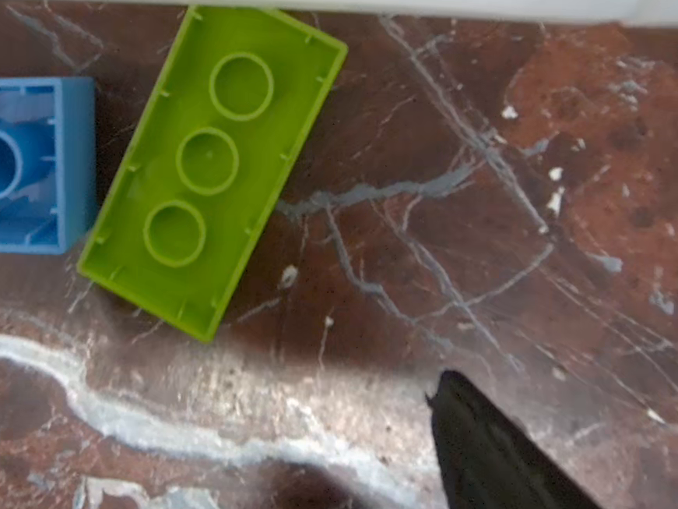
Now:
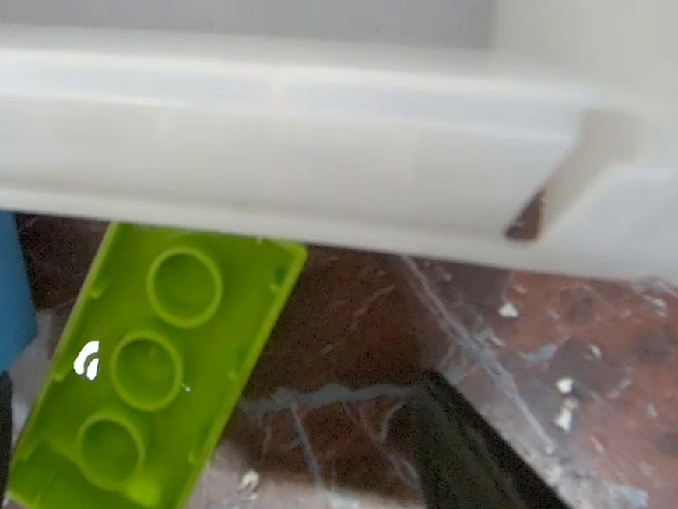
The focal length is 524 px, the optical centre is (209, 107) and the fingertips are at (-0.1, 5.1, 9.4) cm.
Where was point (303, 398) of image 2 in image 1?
[336, 198]
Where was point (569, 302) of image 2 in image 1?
[559, 103]
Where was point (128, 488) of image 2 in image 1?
[190, 263]
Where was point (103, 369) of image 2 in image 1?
[170, 162]
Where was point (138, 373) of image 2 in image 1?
[199, 168]
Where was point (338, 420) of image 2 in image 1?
[366, 216]
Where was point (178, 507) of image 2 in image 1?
[235, 275]
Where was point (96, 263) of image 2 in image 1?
[165, 68]
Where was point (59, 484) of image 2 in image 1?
[131, 265]
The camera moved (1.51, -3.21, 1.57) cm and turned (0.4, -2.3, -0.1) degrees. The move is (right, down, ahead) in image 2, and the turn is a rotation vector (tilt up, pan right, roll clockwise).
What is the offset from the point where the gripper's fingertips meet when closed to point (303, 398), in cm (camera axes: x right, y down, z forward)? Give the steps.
Match in image 1: (336, 198)
Lens distortion: small
Without the rotation = (336, 198) rotated by (-0.4, 2.3, 0.1) degrees = (359, 203)
Shift in y = 203 - 398 = -195 px
Pixels from centre = 203 - 107 = 96 px
Depth = (focal length * move down - pixels from centre * move ahead) / shift = (524 * (-3.21) - 96 * 1.57) / (-195) = (-1682.04 - 150.72) / (-195) = -1832.76 / (-195) = 9.4 cm
Right of the camera ~ 1.7 cm
Down from the camera ~ 4.9 cm
From the fingertips = (right, down, depth) - fingertips = (1.7, 4.9, 9.4) - (-0.1, 5.1, 9.4) = (1.8, -0.2, 0.0) cm
If I closed now, would that point be between the fingertips? yes
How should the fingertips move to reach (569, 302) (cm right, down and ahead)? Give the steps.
Match in image 1: (559, 103)
Lens distortion: small
Without the rotation = (559, 103) rotated by (-0.4, 2.3, 0.1) degrees = (590, 107)
Shift in y = 107 - 302 = -195 px
Pixels from centre = 107 - 107 = 0 px
Depth = (focal length * move down - pixels from centre * move ahead) / shift = (524 * (-3.21) - 0 * 1.57) / (-195) = (-1682.04 - 0) / (-195) = -1682.04 / (-195) = 8.6 cm
Right of the camera ~ 5.9 cm
Down from the camera ~ 3.0 cm
From the fingertips = (right, down, depth) - fingertips = (5.9, 3.0, 8.6) - (-0.1, 5.1, 9.4) = (6.0, -2.1, -0.8) cm
If I closed now, would that point be between the fingertips? no
